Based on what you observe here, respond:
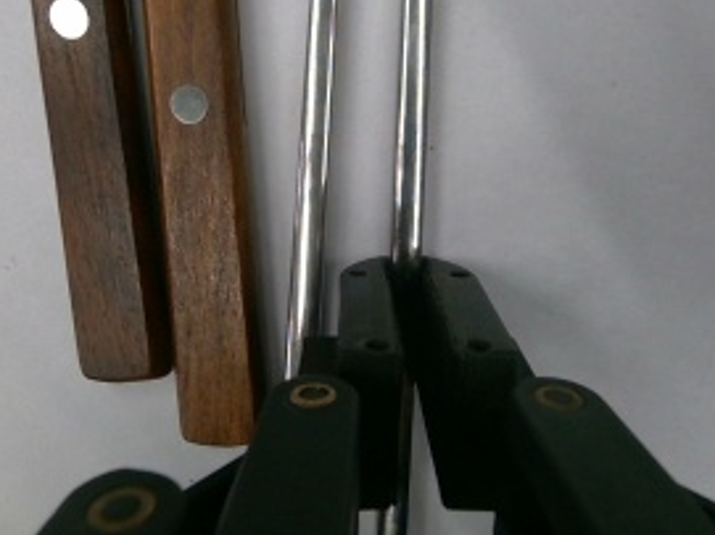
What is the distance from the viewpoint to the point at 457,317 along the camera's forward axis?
0.252ft

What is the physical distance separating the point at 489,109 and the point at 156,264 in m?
0.061

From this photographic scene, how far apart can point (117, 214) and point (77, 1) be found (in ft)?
0.105

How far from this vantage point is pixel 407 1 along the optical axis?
8.9 cm

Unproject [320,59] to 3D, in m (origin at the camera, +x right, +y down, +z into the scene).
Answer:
(-0.006, -0.033, 0.091)

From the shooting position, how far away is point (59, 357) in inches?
4.27

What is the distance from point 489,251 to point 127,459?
8.2 centimetres

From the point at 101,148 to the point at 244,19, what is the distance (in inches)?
1.21

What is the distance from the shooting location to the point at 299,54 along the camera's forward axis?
0.304 ft

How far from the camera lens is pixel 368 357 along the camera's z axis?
70 millimetres

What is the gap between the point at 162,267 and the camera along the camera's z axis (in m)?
0.097

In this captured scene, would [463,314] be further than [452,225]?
No

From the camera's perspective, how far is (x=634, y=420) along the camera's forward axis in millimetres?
111

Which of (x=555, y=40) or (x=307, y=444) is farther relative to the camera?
(x=555, y=40)

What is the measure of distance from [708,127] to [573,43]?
0.088 feet

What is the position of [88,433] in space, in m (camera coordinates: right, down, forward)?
(-0.054, 0.033, 0.113)

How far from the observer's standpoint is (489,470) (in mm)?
74

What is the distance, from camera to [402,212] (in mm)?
99

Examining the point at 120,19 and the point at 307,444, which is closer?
the point at 307,444

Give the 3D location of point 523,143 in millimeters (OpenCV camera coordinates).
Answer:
(28, -21, 96)

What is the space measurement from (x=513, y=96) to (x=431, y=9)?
1.9 centimetres
